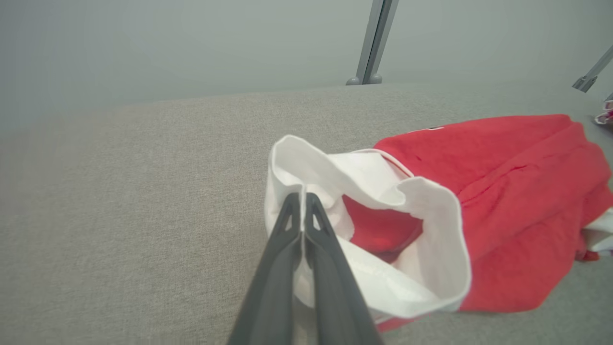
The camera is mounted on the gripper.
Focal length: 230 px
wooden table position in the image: Not visible.
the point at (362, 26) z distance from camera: 56.8 cm.
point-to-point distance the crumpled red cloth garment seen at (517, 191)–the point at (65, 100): 80.3 cm.
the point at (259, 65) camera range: 57.4 cm.
